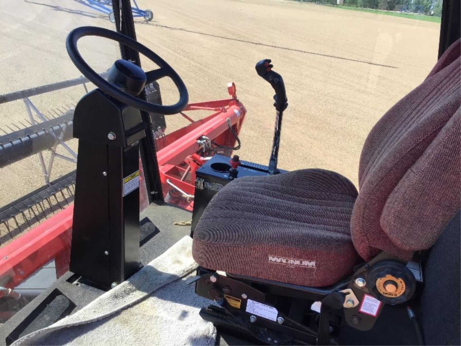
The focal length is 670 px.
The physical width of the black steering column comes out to 0.6 ft.
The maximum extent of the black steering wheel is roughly 1.3 ft.
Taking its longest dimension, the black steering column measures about 2.5 ft.
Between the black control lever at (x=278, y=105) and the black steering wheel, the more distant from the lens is the black control lever.
